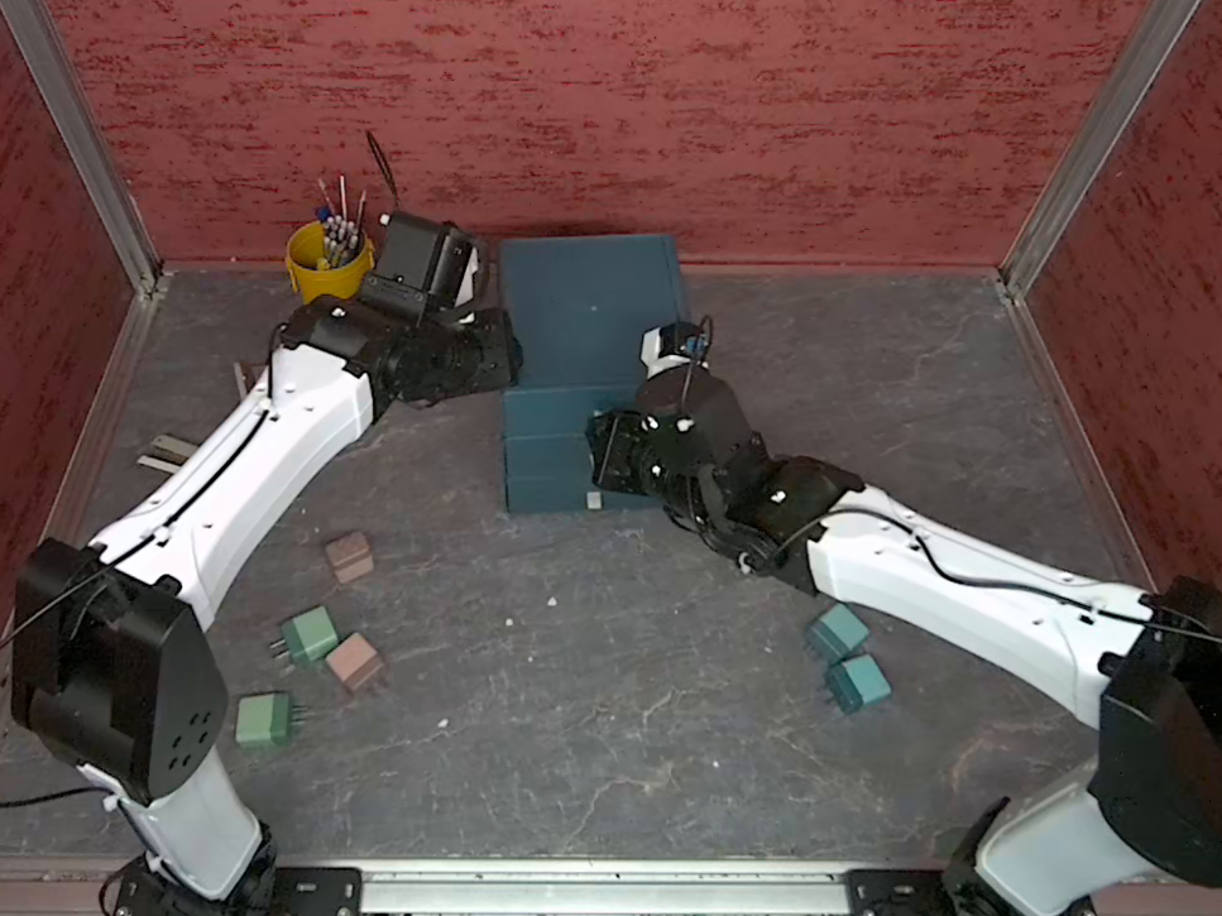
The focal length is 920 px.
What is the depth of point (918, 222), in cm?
121.5
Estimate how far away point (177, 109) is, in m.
1.08
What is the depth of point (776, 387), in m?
1.12
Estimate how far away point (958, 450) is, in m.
1.06
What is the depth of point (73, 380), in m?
1.10
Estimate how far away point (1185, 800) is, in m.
0.43
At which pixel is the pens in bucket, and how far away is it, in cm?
(341, 229), 103.4 cm
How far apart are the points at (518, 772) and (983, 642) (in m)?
0.47
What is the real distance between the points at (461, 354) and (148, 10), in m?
0.57
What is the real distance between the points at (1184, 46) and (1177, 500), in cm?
48.1
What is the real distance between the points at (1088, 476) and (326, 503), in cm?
89.5
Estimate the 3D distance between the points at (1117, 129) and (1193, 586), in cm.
78.5
